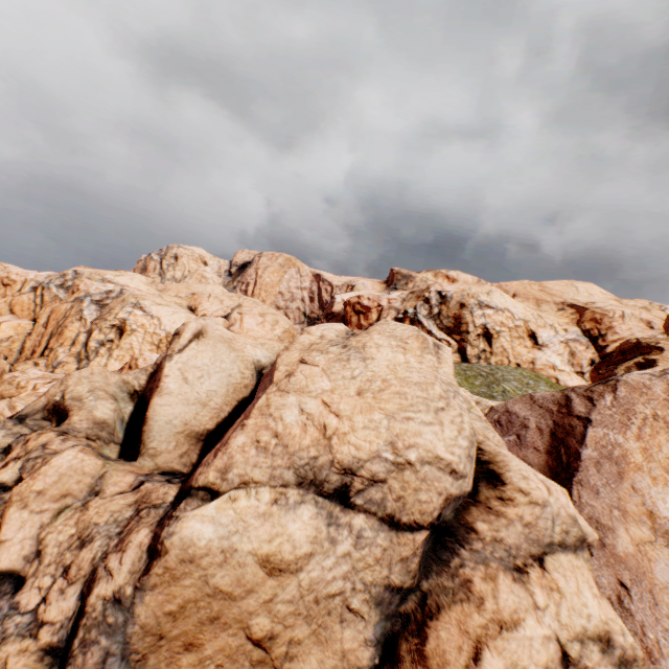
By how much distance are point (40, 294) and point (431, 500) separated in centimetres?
6930

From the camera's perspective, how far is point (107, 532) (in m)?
3.69

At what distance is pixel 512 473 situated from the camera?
338 cm

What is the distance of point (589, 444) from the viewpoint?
505 cm

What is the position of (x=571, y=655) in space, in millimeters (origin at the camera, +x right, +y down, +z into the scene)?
(1764, 2395, 2492)

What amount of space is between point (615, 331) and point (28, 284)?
316ft

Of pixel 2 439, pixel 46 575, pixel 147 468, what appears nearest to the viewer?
pixel 46 575

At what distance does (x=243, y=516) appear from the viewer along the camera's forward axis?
9.86 feet

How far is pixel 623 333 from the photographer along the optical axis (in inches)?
2158

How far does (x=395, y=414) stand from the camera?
342cm

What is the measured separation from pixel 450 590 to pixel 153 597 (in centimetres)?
260

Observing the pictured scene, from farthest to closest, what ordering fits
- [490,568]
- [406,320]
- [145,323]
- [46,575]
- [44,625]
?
[406,320] > [145,323] > [46,575] > [44,625] > [490,568]

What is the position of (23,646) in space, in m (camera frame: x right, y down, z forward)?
(-2.82, 2.83, 3.03)

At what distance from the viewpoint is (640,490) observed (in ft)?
15.5

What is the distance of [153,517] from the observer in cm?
355

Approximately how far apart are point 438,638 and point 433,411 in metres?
1.82

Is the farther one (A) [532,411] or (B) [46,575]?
(A) [532,411]

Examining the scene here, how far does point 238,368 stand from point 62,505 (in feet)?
10.5

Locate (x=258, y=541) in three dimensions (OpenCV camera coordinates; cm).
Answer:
(-67, 183, 296)

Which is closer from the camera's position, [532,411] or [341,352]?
[341,352]

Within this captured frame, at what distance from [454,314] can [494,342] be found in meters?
8.02

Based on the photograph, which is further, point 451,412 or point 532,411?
point 532,411

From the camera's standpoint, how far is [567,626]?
2596 millimetres
